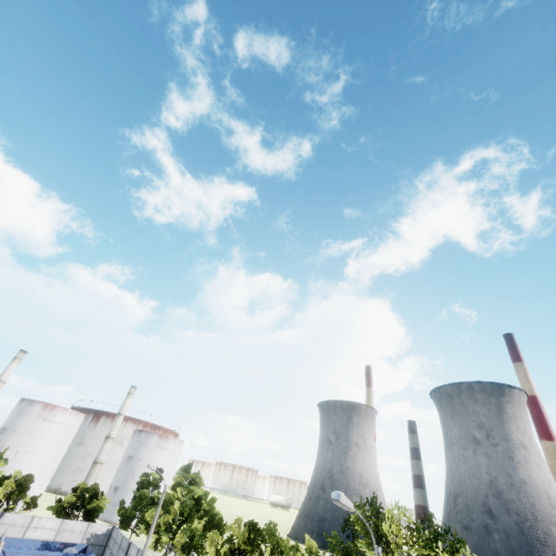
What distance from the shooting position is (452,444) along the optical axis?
250 feet

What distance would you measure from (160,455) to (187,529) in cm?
4395

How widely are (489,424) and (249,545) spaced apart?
77.5m

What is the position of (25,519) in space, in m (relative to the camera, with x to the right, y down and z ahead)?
(-27.97, 26.82, 30.81)

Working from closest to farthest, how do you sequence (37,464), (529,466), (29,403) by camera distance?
(37,464), (29,403), (529,466)

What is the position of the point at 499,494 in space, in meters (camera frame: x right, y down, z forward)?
(49.88, 48.71, 62.47)

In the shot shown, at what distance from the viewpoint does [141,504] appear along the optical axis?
126 feet

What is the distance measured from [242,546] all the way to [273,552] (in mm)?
2527

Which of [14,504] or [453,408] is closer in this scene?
[14,504]

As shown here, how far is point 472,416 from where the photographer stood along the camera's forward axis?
74812mm

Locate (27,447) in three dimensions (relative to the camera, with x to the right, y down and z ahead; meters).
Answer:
(-47.90, 32.46, 53.12)

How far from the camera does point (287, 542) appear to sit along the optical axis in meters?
22.9

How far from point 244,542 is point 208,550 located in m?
3.46

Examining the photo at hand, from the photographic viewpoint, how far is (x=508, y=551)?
182 ft

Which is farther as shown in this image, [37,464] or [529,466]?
[529,466]

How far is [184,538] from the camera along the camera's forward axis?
27.9 metres

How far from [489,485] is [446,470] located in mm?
12821

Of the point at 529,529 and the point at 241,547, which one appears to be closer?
the point at 241,547

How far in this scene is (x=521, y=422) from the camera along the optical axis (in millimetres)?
71938

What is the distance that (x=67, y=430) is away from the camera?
2315 inches

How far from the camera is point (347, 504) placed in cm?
1017

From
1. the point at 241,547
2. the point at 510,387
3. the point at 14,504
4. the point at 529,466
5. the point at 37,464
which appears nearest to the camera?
the point at 241,547

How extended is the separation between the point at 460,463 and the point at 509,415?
17.9 m
